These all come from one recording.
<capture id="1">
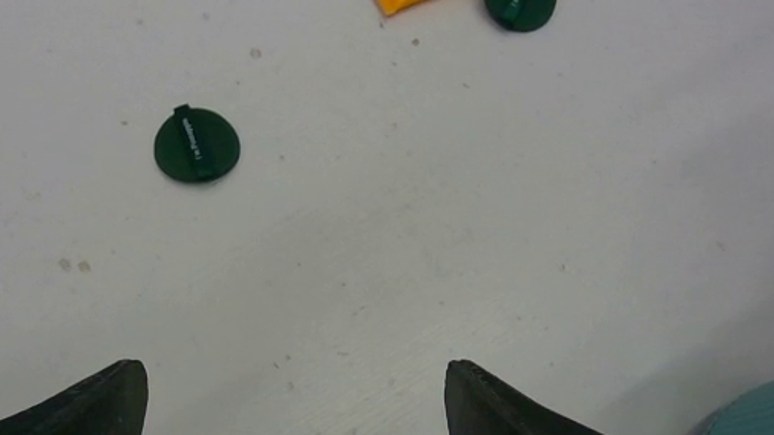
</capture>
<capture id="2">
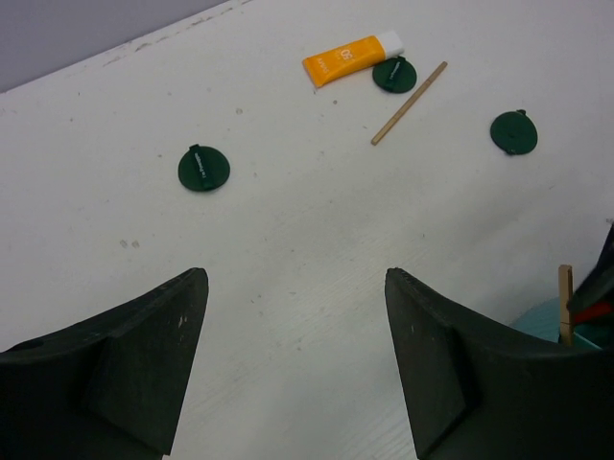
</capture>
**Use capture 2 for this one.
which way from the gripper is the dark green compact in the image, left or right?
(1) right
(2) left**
2

